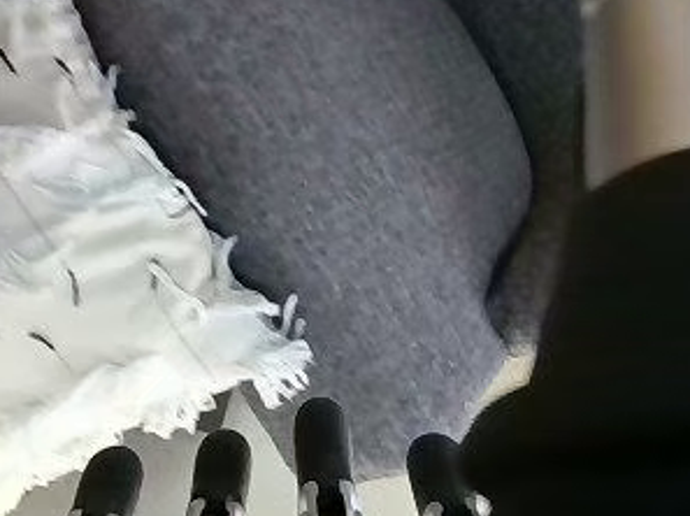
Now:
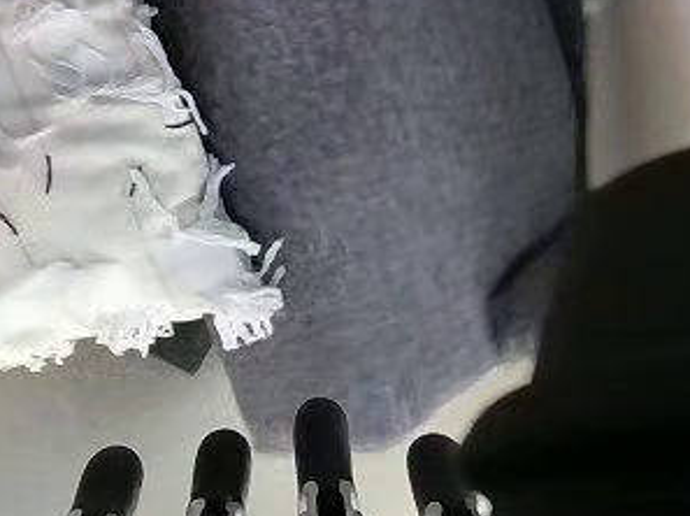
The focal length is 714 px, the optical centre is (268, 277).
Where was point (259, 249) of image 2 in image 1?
[277, 309]
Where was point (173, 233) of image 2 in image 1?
[198, 313]
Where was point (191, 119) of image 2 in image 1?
[190, 205]
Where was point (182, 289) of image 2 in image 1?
[218, 362]
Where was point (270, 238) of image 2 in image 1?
[285, 295]
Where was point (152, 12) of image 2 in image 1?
[130, 116]
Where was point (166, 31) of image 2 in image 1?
[144, 129]
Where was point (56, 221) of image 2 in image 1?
[90, 329]
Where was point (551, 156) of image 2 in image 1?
[503, 159]
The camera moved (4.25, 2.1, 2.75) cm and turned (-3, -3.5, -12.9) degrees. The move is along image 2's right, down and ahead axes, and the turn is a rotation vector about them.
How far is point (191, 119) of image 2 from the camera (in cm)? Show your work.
In image 1: (190, 205)
Lens distortion: small
Corrected for the turn = (190, 205) rotated by (3, 3.5, 12.9) degrees = (255, 157)
Disparity in x = 255 − 191 = 64 px
Pixels from centre = 255 − 268 = -13 px
Depth = (focal length × move right − pixels from centre × move ahead) ÷ disparity = (714 × 4.25 − (-13) × 2.75) ÷ 64 = (3034.5 − (-35.75)) ÷ 64 = 3070.25 ÷ 64 = 48.0 cm
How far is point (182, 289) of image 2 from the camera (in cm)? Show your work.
In image 1: (218, 362)
Lens distortion: small
Corrected for the turn = (218, 362) rotated by (3, 3.5, 12.9) degrees = (248, 316)
Disparity in x = 248 − 182 = 66 px
Pixels from centre = 248 − 268 = -20 px
Depth = (focal length × move right − pixels from centre × move ahead) ÷ disparity = (714 × 4.25 − (-20) × 2.75) ÷ 66 = (3034.5 − (-55)) ÷ 66 = 3089.5 ÷ 66 = 46.8 cm
